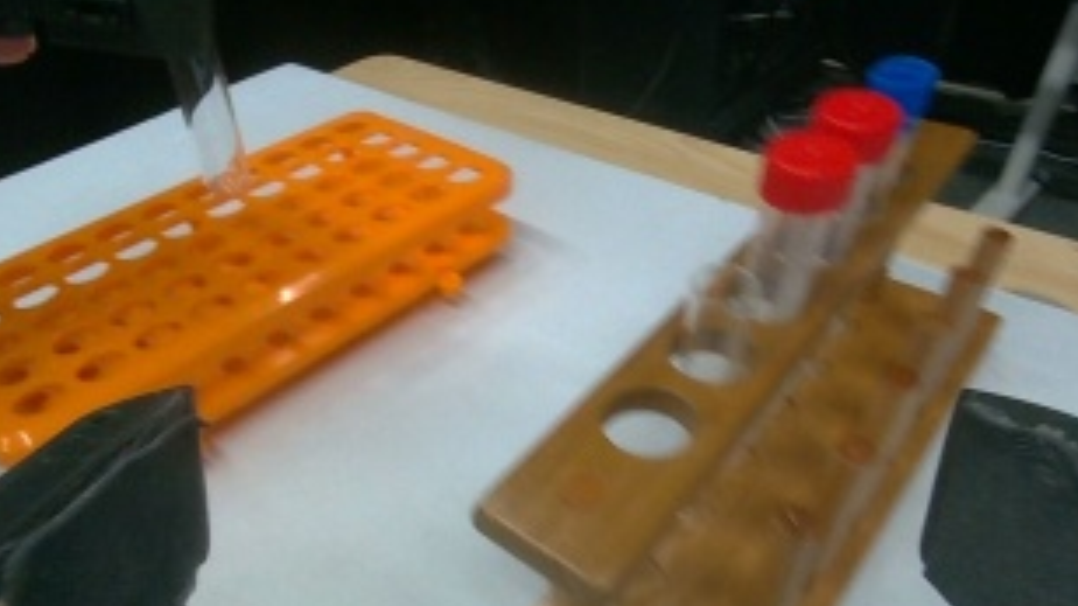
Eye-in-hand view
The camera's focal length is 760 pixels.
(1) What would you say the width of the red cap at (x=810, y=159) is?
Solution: Roughly 2 cm.
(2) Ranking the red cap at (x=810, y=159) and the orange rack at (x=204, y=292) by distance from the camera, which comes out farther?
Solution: The orange rack.
